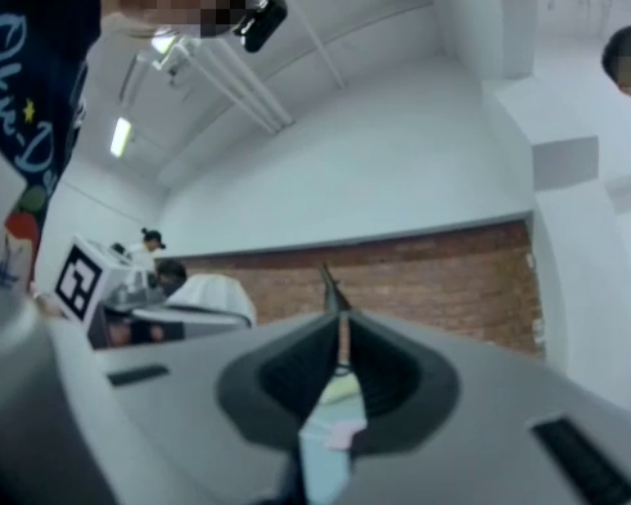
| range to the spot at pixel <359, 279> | 109.4 cm |
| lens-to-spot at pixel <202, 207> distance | 234.3 cm |
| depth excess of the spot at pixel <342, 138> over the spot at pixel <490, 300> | 61.8 cm |
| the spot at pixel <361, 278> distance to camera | 108.8 cm |
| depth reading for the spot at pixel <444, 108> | 88.6 cm |
